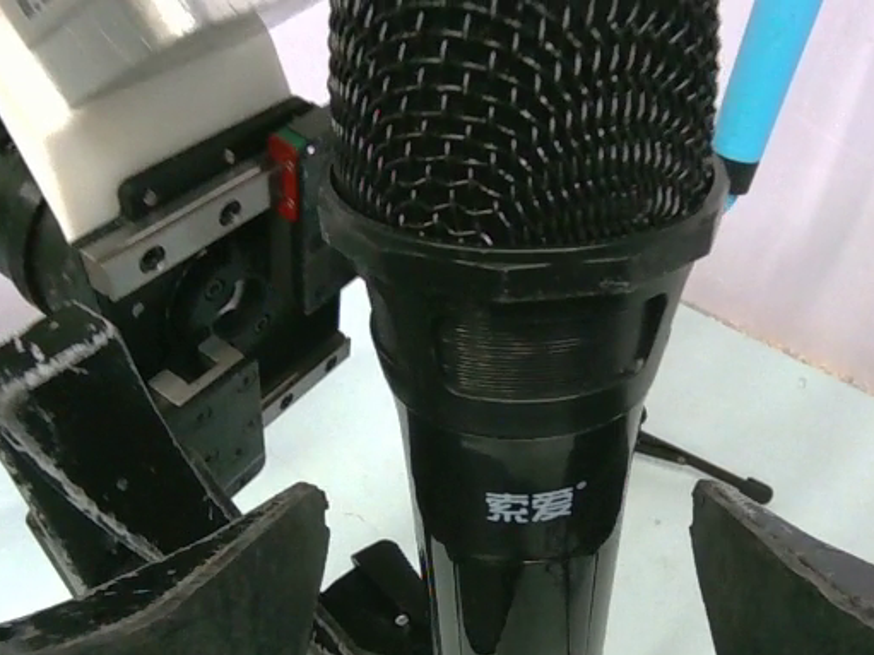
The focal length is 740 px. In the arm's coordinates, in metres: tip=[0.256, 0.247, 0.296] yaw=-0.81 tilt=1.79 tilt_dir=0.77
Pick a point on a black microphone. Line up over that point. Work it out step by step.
Black microphone: at (522, 206)
Where the gripper would land: below the image
Gap right in the image ≈ 0.001 m
Gap up in the image ≈ -0.028 m, ignoring height (the point only appears above the landing spot because of the viewpoint)
Image right, in the arm's axes = (cos(yaw), sin(yaw)) = (cos(-0.81), sin(-0.81)) = (0.689, -0.724)
Image up, in the arm's axes = (-sin(yaw), cos(yaw)) = (0.724, 0.689)
Move = gap right · image right + gap up · image up = 0.001 · (0.689, -0.724) + (-0.028) · (0.724, 0.689) = (-0.020, -0.020) m
Goal = tip + move = (0.256, 0.247) + (-0.020, -0.020) = (0.236, 0.227) m
Length of the move = √((-0.020)² + (-0.020)²) = 0.028 m
Lined up before the move (within 0.02 m)? 0.028 ≥ 0.02, so no
